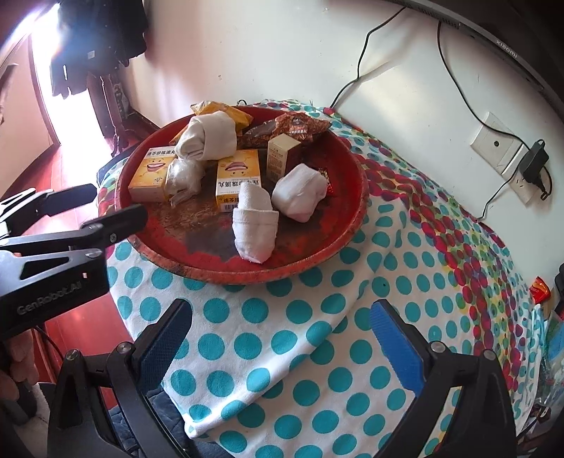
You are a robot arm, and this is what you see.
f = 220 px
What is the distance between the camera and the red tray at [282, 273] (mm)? 174 millimeters.
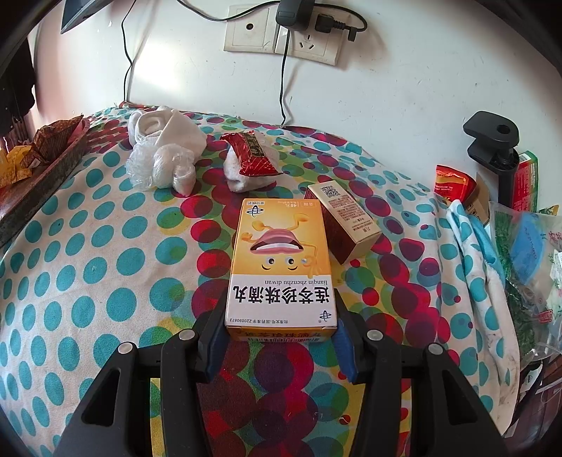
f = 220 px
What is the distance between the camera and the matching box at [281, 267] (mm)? 108 millimeters.
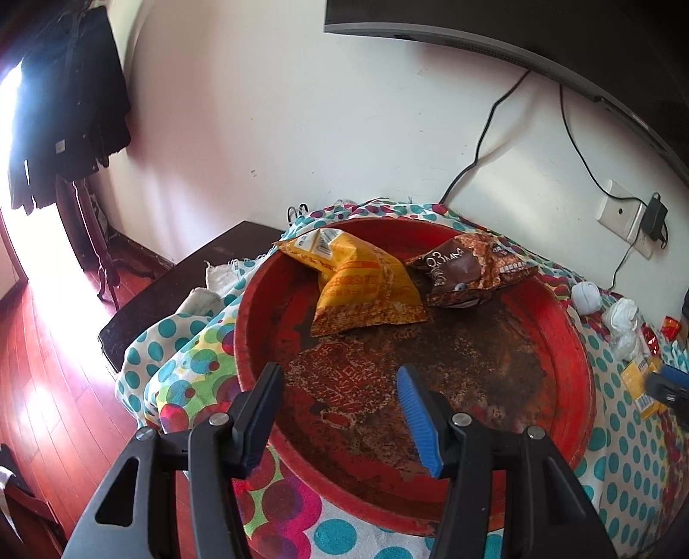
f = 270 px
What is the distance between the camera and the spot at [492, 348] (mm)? 220 millimeters.
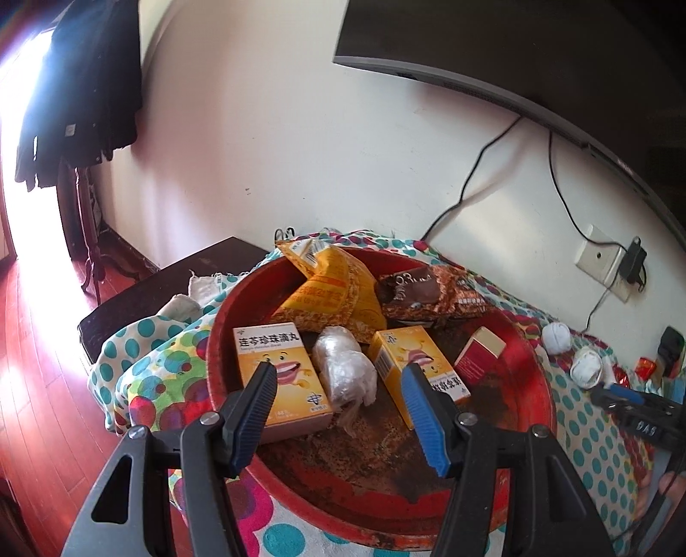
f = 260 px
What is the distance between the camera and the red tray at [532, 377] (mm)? 219 millimeters.
